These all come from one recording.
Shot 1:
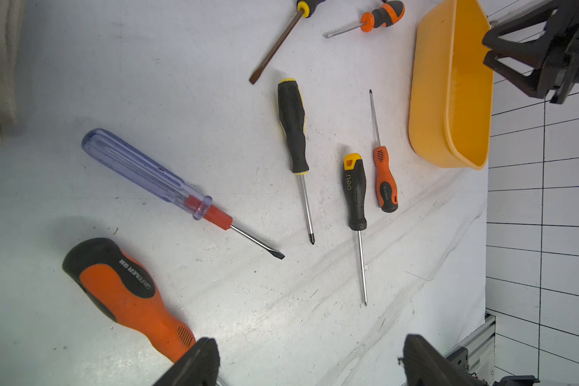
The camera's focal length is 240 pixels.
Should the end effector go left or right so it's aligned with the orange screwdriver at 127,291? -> With respect to the fingers, the orange screwdriver at 127,291 is located on the left.
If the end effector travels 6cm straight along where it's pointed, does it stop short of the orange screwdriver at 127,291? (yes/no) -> No.
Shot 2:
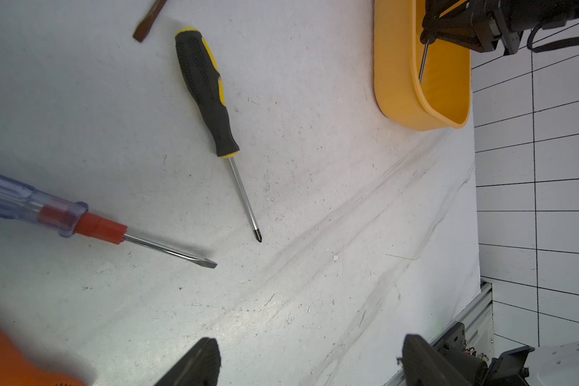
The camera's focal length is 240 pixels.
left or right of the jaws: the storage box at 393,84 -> With the gripper as reference, the storage box at 393,84 sits to the right.
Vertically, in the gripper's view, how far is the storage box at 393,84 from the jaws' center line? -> The end-effector-frame vertical offset from the gripper line to the storage box at 393,84 comes out to 8.7cm up.
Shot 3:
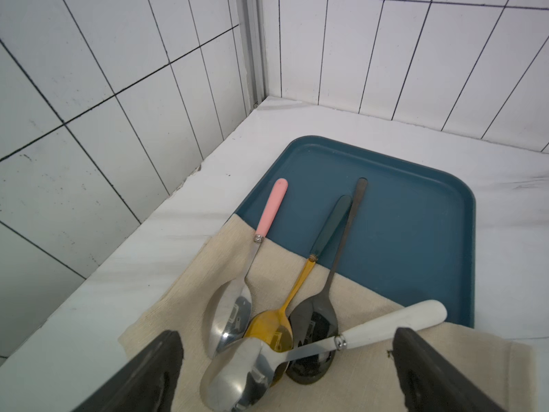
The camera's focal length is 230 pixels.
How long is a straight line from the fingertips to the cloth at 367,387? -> The separation between the fingertips and the cloth at 367,387 measures 11.2cm.
